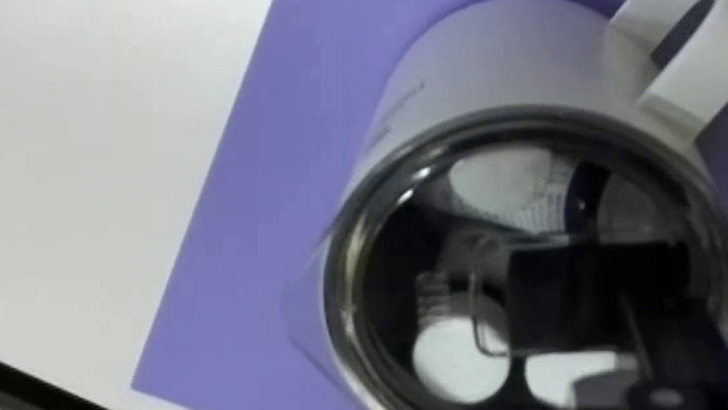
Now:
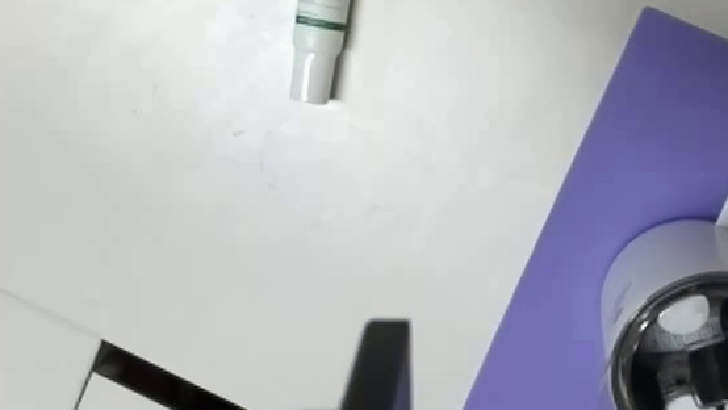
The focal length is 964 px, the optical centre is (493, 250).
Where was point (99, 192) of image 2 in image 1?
out of view
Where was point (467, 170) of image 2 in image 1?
out of view
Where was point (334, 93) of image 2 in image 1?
out of view
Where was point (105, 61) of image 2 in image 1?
out of view
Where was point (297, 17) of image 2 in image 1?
out of view
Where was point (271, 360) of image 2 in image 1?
out of view
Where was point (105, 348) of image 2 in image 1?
out of view
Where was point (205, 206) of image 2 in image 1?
out of view
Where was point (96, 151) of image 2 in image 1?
out of view
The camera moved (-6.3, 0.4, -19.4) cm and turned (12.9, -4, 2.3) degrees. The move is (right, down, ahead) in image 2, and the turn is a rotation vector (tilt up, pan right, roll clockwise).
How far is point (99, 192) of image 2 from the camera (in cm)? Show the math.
In image 1: out of view, so can't triangulate
Estimated depth: about 47.7 cm
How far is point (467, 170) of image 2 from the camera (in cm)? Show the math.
In image 1: out of view, so can't triangulate
Estimated depth: about 46.1 cm
